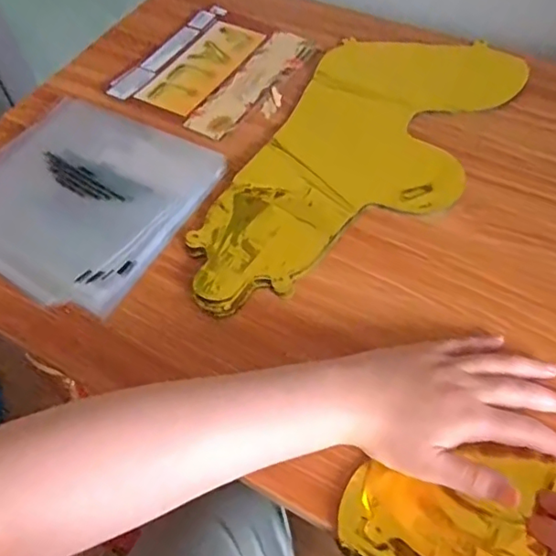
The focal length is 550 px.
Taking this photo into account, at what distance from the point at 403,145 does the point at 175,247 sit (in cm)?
24.6

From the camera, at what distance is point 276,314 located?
0.459 metres

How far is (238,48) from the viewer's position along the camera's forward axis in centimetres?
65.4

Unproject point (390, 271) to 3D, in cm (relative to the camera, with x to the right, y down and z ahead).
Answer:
(9.6, -0.6, 46.9)

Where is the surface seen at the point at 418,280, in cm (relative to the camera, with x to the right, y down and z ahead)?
(11.7, 0.2, 46.2)

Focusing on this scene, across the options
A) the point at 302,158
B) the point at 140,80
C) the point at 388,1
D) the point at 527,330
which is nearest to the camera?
the point at 527,330

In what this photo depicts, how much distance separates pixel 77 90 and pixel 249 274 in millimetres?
310

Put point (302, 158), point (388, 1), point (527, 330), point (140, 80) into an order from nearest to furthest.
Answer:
point (527, 330), point (302, 158), point (140, 80), point (388, 1)

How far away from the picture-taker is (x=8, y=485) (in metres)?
0.283

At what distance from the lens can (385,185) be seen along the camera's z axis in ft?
1.721

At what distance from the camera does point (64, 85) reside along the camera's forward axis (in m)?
0.610

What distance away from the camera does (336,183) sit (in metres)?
0.527

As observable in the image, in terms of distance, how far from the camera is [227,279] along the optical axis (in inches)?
18.43

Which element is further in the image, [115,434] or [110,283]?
[110,283]

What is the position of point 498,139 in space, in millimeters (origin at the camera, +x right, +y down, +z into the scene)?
(221, -138, 553)

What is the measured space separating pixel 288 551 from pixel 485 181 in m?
0.454

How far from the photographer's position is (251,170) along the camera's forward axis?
1.744ft

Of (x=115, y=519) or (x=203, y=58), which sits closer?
(x=115, y=519)

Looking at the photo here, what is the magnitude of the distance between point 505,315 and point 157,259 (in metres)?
0.296

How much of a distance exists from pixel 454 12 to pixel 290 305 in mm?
1022

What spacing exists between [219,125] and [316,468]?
0.362 metres

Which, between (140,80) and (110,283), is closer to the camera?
(110,283)

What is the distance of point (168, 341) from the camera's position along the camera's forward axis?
1.466 ft
